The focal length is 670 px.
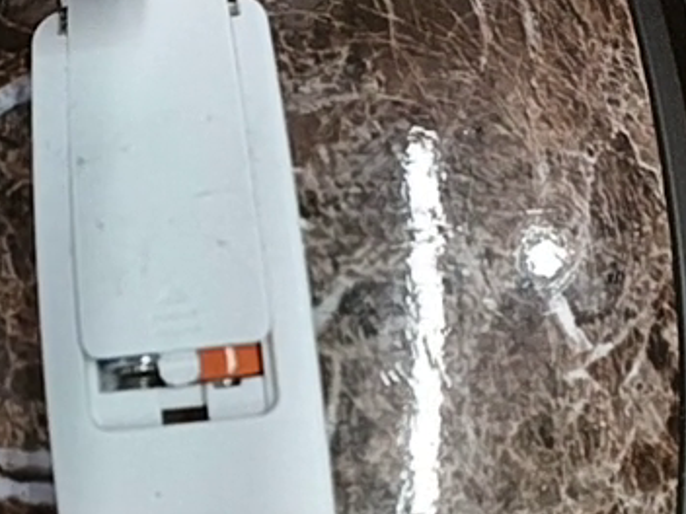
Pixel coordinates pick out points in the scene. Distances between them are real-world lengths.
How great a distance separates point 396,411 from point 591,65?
0.264 feet

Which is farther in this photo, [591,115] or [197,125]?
[591,115]

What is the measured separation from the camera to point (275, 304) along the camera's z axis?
0.08 metres

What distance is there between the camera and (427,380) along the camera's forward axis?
0.11 meters

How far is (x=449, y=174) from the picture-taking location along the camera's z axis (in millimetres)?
117

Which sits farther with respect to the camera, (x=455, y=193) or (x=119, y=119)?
(x=455, y=193)

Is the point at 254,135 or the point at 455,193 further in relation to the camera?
the point at 455,193

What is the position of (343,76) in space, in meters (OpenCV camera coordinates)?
(0.001, -0.032, 0.117)

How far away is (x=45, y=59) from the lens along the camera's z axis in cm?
8.5

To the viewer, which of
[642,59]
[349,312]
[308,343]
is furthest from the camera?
[642,59]

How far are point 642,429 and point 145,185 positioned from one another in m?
0.10

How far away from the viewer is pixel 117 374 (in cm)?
7.8

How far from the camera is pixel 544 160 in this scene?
0.12 m

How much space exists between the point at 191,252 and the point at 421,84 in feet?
0.20

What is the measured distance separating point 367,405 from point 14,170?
0.231ft

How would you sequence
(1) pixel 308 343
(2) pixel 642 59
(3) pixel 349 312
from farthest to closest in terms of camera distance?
(2) pixel 642 59
(3) pixel 349 312
(1) pixel 308 343

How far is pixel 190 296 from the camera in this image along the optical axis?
80 millimetres

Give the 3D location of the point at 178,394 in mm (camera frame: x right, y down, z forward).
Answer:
(-20, 17, 79)

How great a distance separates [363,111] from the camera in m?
0.12

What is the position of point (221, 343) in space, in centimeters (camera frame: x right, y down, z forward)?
(-1.5, 1.1, 8.0)

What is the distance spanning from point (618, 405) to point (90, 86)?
0.10 m

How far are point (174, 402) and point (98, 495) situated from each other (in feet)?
0.05

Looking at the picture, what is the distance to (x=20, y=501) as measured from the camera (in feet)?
0.30
